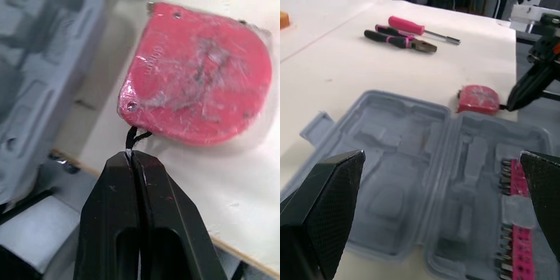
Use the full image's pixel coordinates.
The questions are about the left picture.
Looking through the camera, the red rounded tape measure @ (x=202, y=88) is about 9.2 cm away.
The real width of the red rounded tape measure @ (x=202, y=88) is roughly 5.6 cm.
